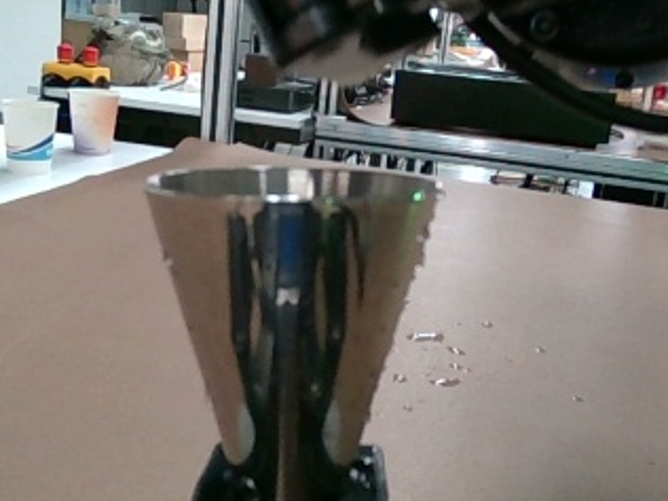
[request] Find out if the shiny metal cone-shaped cup at <286, 309> is farther than 6cm from the camera
Yes or no?
[reply] yes
[request] Please verify whether the lens is less than 41cm from the surface at <451, 233>. Yes or no?
[reply] no
[request] What distance separates the surface at <284, 56> from the camera? Answer in centimetres. A rough figure will do. Number only.
[reply] 17
[request] which is deeper the surface at <94, 161> or the surface at <537, 370>
[reply] surface at <94, 161>
[request] Checking: how far is the surface at <263, 216> from my camera right now? Answer in centimetres. A rough figure will do. Number only.
[reply] 10
